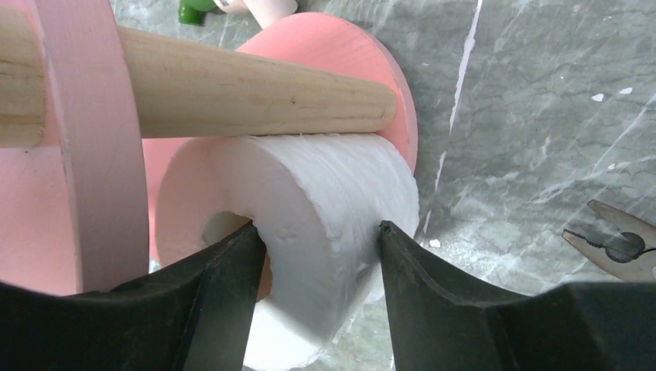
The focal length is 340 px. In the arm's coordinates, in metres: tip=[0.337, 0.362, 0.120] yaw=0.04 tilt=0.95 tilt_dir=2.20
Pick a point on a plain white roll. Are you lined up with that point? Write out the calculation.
Plain white roll: pixel (317, 185)
Spot straight below the gripper: (321, 225)
Gap right in the image ≈ 0.012 m
Gap up in the image ≈ 0.021 m
Image right, in the arm's axes = (cos(yaw), sin(yaw)) = (cos(0.04), sin(0.04)) = (0.999, 0.040)
Image up, in the arm's axes = (-sin(yaw), cos(yaw)) = (-0.040, 0.999)
Move = gap right × image right + gap up × image up = 0.012 × (0.999, 0.040) + 0.021 × (-0.040, 0.999) = (0.011, 0.021) m
Goal = tip + move = (0.337, 0.362) + (0.011, 0.021) = (0.348, 0.383) m
Length of the move = √(0.011² + 0.021²) = 0.024 m
Lined up (within 0.02 m)? 0.024 ≥ 0.02, so no
